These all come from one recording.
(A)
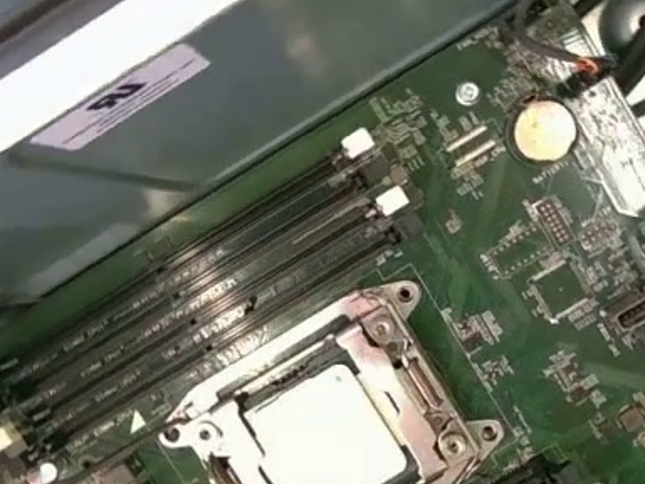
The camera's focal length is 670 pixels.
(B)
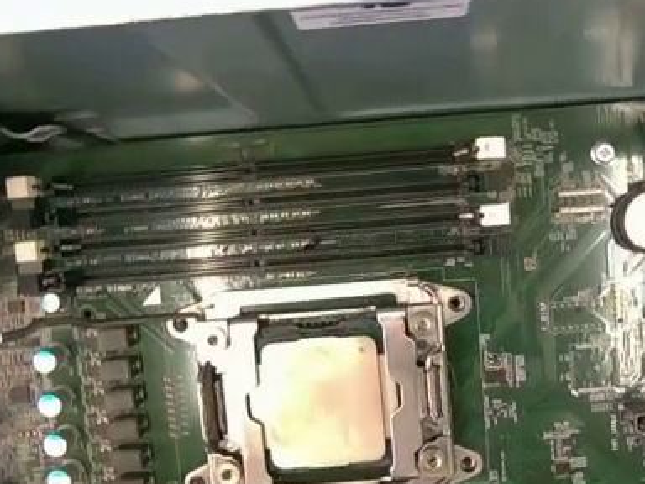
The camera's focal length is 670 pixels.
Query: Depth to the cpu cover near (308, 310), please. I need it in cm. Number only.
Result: 22.4
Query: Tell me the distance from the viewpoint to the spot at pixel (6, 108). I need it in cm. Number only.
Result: 19.2
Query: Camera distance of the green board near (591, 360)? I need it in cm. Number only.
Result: 21.9
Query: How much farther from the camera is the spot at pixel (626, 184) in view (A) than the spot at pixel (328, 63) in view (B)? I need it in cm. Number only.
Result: 6.6
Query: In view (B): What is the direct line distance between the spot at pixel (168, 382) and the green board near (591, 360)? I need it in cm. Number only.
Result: 14.5
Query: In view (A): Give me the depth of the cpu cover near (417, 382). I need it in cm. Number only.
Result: 21.9
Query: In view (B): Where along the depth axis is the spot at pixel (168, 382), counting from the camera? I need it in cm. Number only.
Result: 23.3
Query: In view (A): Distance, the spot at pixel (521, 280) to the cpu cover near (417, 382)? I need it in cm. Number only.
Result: 4.9
